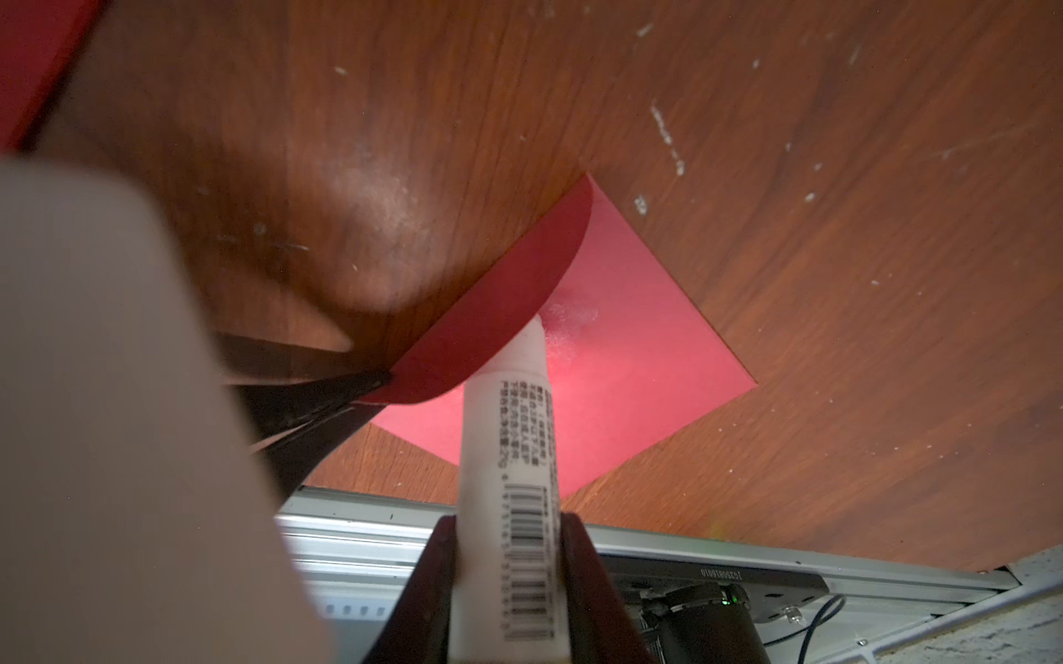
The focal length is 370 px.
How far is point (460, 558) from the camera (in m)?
0.076
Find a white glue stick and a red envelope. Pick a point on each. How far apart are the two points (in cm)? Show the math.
White glue stick: at (507, 600), depth: about 6.9 cm
Red envelope: at (640, 363), depth: about 13.3 cm
Offset across the image: about 5.8 cm
Depth offset = 13.3 - 6.9 = 6.4 cm
Distance = sqrt(offset across the image^2 + depth offset^2) = sqrt(5.8^2 + 6.4^2) = 8.6 cm
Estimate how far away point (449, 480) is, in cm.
16.8
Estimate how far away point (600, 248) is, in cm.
10.5
